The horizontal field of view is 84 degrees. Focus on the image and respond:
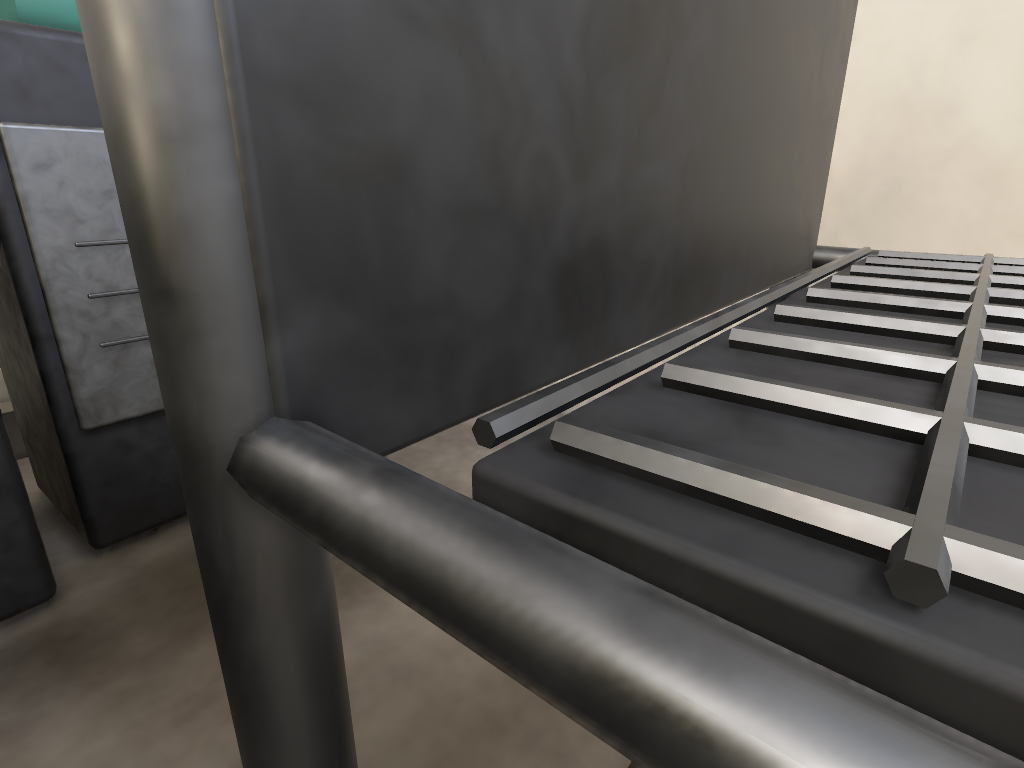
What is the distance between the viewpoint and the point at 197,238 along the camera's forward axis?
18.9 cm

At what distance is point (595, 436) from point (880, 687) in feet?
0.325

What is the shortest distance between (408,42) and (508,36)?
2.53 inches

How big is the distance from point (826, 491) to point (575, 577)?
76 millimetres

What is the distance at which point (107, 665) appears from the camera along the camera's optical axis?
3.800 ft

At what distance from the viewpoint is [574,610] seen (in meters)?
0.129

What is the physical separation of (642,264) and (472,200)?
190 mm

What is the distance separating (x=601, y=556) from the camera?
17.1cm

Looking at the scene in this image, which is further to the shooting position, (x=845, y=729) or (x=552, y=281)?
(x=552, y=281)

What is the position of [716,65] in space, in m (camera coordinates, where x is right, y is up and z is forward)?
(0.163, 0.253, 0.452)

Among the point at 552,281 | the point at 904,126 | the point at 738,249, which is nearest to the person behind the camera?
the point at 552,281

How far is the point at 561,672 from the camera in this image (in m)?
0.126

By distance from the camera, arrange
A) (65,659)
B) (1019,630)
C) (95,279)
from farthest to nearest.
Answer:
(95,279) → (65,659) → (1019,630)

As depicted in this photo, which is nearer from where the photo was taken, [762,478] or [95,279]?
[762,478]

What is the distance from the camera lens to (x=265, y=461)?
20.2 centimetres

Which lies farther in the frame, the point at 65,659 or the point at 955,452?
the point at 65,659

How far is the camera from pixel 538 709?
3.474 ft

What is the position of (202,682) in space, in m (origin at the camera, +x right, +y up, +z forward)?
(-0.609, -0.587, 1.118)

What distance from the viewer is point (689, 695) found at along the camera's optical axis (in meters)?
0.110

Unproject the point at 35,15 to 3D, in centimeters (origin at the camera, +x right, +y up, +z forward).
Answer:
(-105.8, 81.8, 126.2)

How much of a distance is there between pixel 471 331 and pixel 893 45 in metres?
1.722

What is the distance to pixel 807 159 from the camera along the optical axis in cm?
70.9

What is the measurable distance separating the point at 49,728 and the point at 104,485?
0.622 metres
